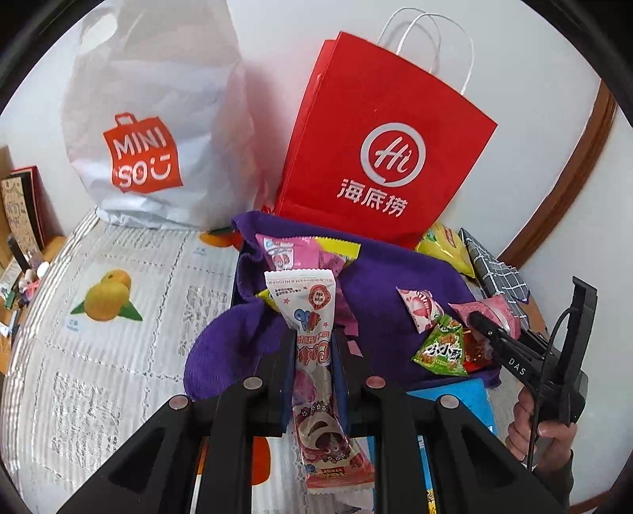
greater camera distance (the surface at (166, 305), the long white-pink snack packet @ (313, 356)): The surface at (166, 305).
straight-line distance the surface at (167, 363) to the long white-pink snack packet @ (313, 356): 5 inches.
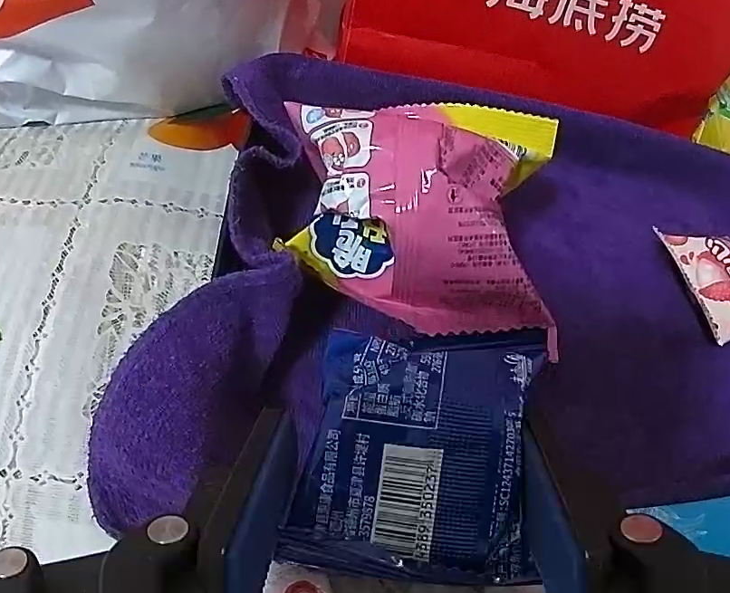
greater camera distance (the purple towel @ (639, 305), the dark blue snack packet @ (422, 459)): The purple towel.
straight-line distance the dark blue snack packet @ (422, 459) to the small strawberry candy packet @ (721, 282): 8 inches.
